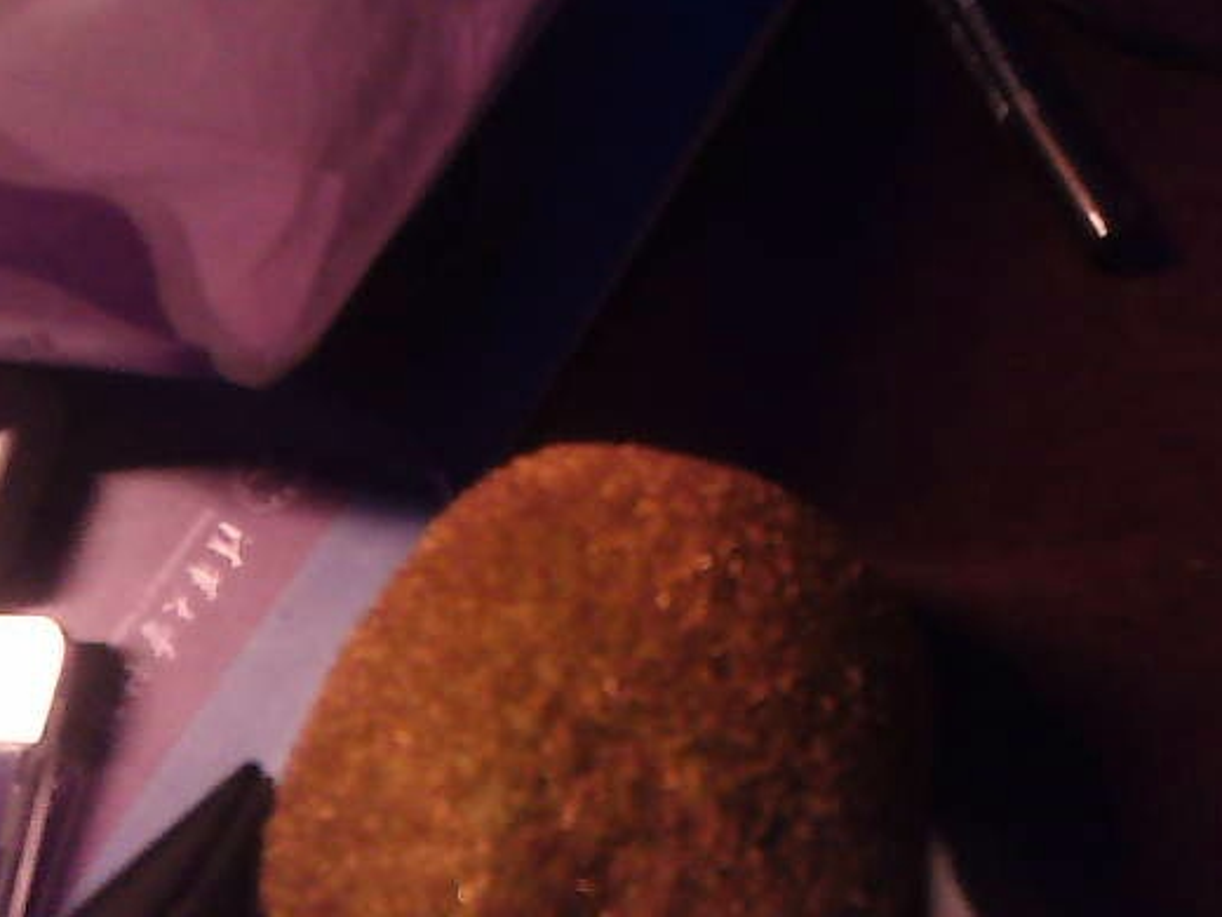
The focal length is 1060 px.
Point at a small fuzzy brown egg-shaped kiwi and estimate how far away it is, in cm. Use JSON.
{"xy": [602, 692], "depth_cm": 7.8}
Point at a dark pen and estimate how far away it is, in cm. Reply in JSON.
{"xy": [976, 24], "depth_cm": 16.3}
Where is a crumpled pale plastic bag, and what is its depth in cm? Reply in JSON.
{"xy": [226, 50], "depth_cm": 10.1}
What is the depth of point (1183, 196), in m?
0.153
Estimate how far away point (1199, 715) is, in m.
0.123
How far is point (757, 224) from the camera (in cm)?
16.1
